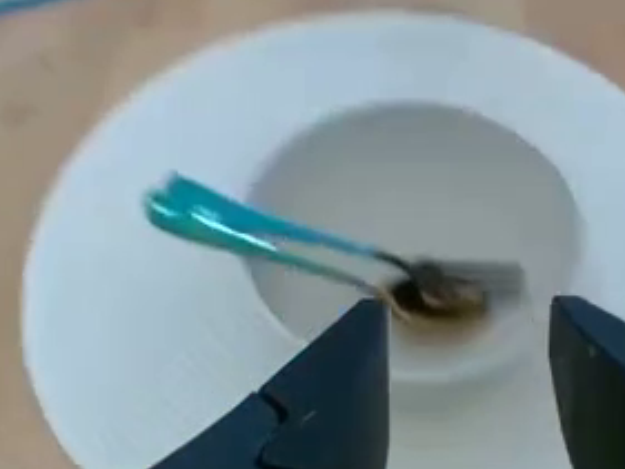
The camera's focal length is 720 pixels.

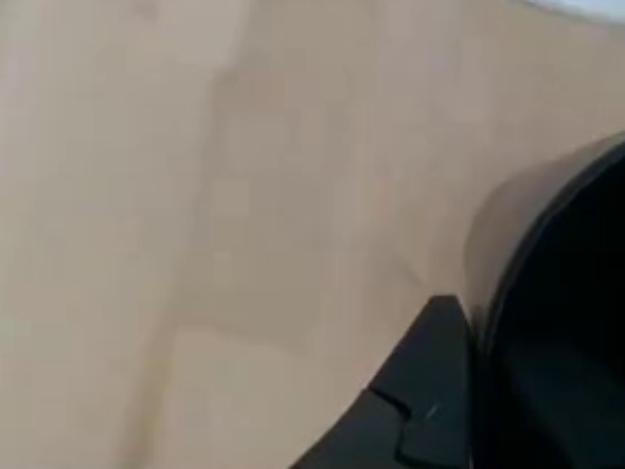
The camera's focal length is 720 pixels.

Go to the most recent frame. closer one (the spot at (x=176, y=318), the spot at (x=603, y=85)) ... The spot at (x=603, y=85).
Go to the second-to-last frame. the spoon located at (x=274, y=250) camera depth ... 307 mm.
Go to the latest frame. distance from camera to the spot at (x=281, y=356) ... 249 mm.
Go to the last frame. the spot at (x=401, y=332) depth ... 239 mm.
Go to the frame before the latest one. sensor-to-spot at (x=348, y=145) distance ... 350 mm.
